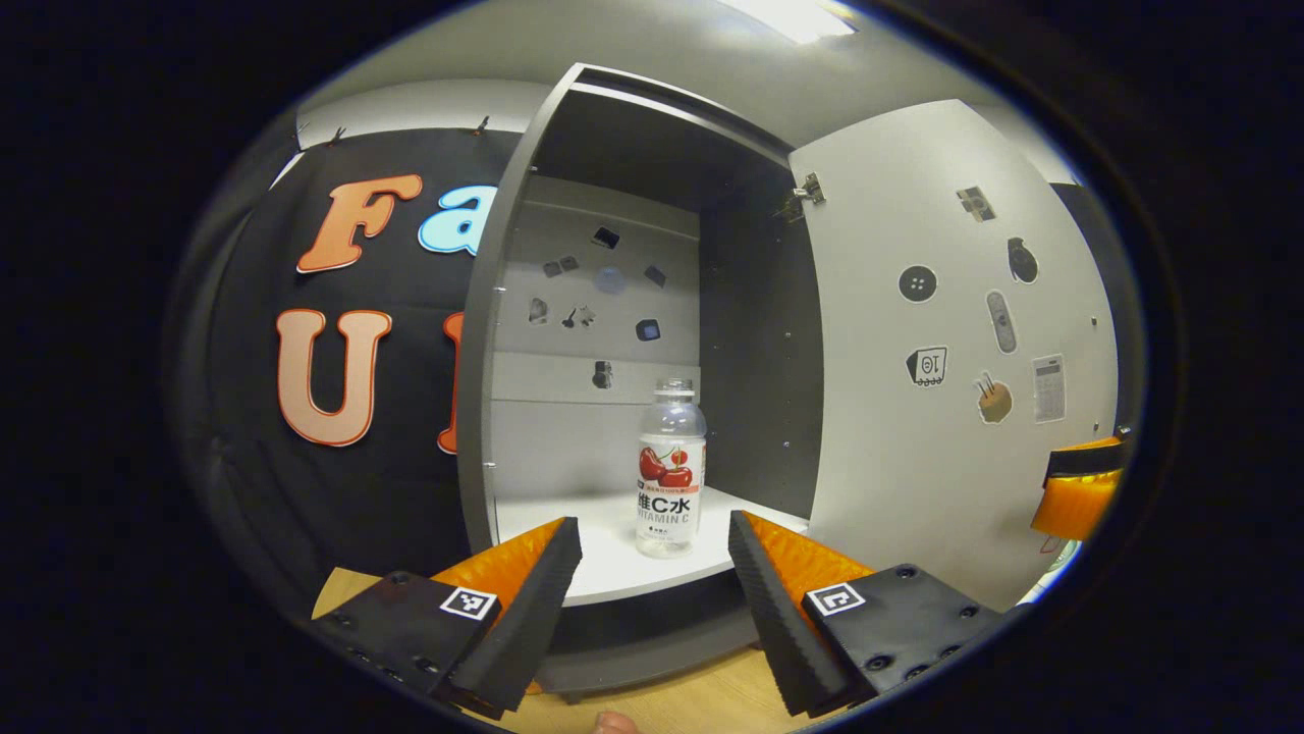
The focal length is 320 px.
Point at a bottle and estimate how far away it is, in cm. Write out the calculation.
Location: (672, 431)
Edges: (639, 466), (703, 470)
Size in pixels = sqrt((703 - 639)^2 + (470 - 466)^2) = 64 px
Real size ≈ 5.8 cm
Depth = focal length * real size / size in pixels = 320 * 5.8 / 64 = 29.0 cm
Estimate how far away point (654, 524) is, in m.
0.278
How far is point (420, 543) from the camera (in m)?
0.458
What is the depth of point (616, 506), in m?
0.427
